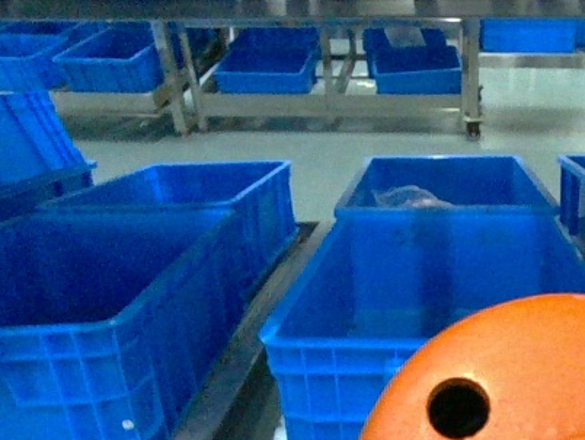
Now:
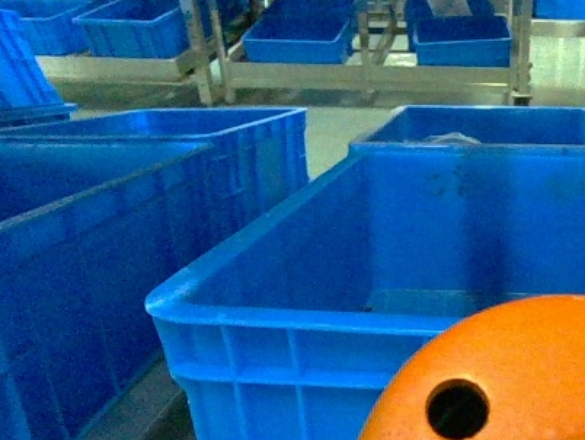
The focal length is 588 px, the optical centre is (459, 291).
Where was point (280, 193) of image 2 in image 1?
[272, 230]
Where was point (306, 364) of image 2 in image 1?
[339, 363]
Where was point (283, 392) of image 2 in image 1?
[328, 378]
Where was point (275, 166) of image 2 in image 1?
[271, 214]
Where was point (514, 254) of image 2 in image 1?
[455, 283]
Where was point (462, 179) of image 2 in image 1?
[416, 233]
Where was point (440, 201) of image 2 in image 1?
[401, 248]
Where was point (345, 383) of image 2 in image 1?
[359, 372]
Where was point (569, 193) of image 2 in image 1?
[492, 240]
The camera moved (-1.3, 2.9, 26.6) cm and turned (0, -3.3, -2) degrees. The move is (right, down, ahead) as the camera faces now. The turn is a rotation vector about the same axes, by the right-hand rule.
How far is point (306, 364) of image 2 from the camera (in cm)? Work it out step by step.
Match in image 1: (339, 363)
Lens distortion: small
Without the rotation = (339, 363) rotated by (0, 3.3, 2) degrees = (371, 359)
Shift in x = 371 - 306 = 65 px
Pixels from centre = 371 - 459 = -88 px
Depth = (focal length * move right - pixels from centre * move ahead) / shift = (588 * (-1.3) - (-88) * 26.6) / 65 = (-764.4 - (-2340.8)) / 65 = 1576.4 / 65 = 24.3 cm
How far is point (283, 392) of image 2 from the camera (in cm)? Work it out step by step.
Match in image 1: (328, 378)
Lens distortion: small
Without the rotation = (328, 378) rotated by (0, 3.3, 2) degrees = (360, 373)
Shift in x = 360 - 283 = 77 px
Pixels from centre = 360 - 459 = -99 px
Depth = (focal length * move right - pixels from centre * move ahead) / shift = (588 * (-1.3) - (-99) * 26.6) / 77 = (-764.4 - (-2633.4)) / 77 = 1869 / 77 = 24.3 cm
